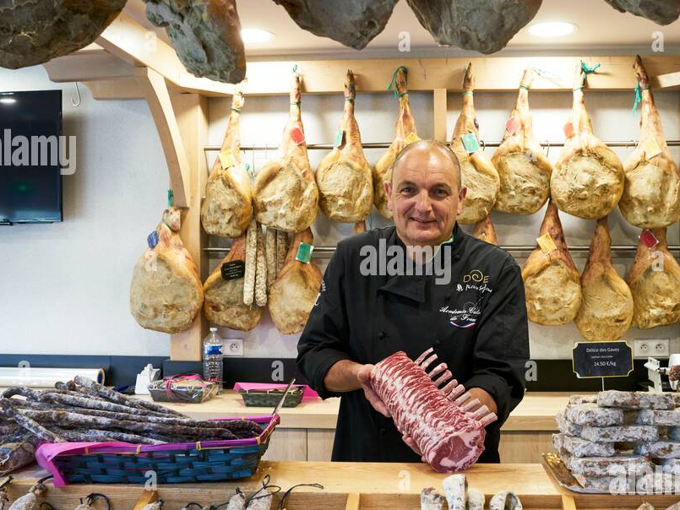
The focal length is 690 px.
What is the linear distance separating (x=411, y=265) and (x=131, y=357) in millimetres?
3483

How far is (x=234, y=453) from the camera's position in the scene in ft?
7.13

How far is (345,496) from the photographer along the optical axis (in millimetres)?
2116

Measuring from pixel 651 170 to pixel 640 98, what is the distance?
2.22ft

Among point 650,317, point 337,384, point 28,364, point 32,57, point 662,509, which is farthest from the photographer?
point 28,364

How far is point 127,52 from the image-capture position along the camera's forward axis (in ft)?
14.2

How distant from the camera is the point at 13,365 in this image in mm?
5874

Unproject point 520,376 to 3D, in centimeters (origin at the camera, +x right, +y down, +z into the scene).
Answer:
(78, 52, 287)

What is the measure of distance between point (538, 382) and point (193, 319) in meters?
2.72

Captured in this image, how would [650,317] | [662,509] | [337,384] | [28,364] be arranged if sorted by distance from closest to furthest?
1. [662,509]
2. [337,384]
3. [650,317]
4. [28,364]

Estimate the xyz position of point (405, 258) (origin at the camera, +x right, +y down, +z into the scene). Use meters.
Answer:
(0.30, 0.02, 3.12)

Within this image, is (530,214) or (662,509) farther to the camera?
(530,214)

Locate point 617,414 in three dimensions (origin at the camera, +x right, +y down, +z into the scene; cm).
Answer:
(88, 51, 209)

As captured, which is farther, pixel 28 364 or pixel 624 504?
pixel 28 364

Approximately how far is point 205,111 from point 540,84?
2663mm

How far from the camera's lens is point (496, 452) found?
2902mm

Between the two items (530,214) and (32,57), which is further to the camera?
(530,214)

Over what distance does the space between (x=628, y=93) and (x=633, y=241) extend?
3.82 feet

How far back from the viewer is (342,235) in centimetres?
555

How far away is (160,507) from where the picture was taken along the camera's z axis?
2.14 metres

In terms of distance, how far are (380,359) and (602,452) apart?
1.21 meters

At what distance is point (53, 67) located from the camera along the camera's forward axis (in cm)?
494

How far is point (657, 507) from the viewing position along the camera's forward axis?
200 cm
